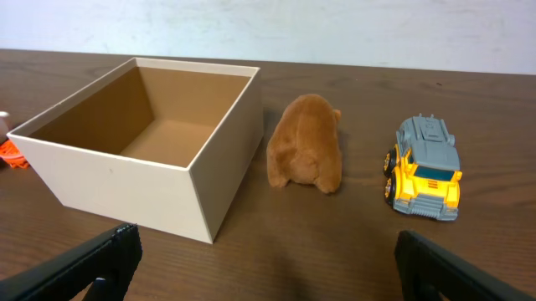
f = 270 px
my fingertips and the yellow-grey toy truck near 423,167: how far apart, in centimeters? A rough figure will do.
About 21 centimeters.
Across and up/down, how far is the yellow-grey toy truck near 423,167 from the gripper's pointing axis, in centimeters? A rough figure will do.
14 centimeters right, then 5 centimeters down.
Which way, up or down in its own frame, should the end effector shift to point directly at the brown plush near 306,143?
Down.
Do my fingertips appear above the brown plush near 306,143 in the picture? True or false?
False.
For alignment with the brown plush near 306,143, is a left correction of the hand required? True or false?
False.
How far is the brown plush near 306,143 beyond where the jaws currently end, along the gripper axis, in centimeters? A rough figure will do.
About 18 centimeters.
